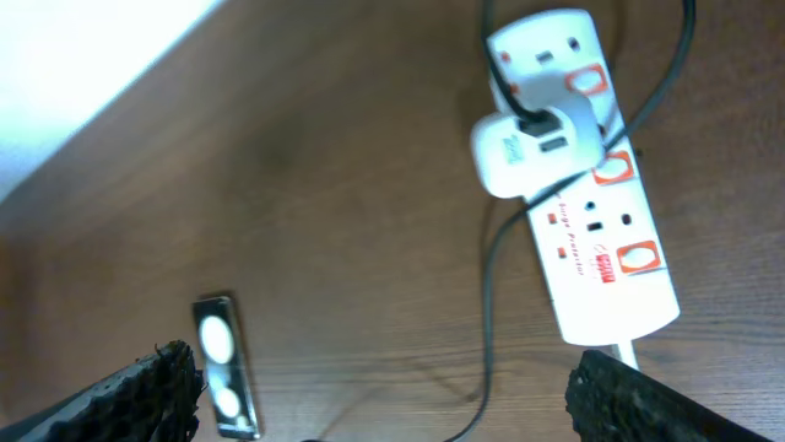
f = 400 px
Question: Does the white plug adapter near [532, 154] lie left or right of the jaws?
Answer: Hmm, right.

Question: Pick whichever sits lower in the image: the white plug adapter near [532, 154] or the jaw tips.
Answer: In the image, the jaw tips appear lower than the white plug adapter near [532, 154].

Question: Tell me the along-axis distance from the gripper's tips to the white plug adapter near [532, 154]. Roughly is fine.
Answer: The white plug adapter near [532, 154] is 6 in ahead.

